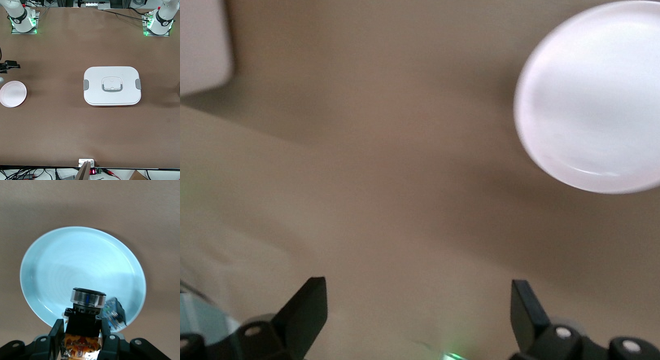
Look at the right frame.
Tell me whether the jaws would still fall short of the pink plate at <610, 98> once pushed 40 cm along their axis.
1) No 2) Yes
1)
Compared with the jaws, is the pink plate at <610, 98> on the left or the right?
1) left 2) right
2)
